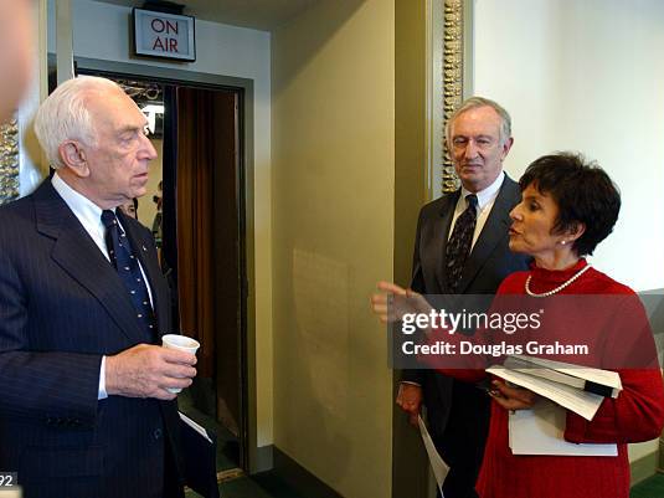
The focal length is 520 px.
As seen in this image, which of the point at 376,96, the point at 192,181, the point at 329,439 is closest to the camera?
the point at 376,96

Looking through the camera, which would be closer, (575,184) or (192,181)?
(575,184)

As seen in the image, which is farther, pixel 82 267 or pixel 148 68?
pixel 148 68

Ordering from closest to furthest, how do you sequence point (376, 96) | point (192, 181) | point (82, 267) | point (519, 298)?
point (82, 267) < point (519, 298) < point (376, 96) < point (192, 181)

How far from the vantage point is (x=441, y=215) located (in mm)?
1702

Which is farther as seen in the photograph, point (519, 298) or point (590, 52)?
point (590, 52)

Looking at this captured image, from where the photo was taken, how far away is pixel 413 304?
1.51 m

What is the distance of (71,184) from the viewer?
1.16 metres

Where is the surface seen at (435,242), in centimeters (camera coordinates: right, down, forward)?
(33, -2, 168)

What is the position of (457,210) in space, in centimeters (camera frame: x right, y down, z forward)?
(41, -12, 170)

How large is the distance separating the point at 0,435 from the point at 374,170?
5.04 ft

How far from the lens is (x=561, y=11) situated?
7.16 ft

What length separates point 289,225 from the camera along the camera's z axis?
273cm

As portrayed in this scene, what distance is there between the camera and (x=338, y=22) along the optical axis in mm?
2324

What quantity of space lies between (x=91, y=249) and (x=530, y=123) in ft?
5.68

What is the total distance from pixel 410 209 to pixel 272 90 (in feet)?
4.28

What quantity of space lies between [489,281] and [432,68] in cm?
79

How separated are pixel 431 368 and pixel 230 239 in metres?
1.65

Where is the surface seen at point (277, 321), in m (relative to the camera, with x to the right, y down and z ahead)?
(-0.30, 0.40, 2.88)

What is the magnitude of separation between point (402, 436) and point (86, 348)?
1.31 metres

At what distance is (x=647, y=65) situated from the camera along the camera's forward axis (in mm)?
2517

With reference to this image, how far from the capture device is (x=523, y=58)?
6.75ft

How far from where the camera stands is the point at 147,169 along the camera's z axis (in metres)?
1.24
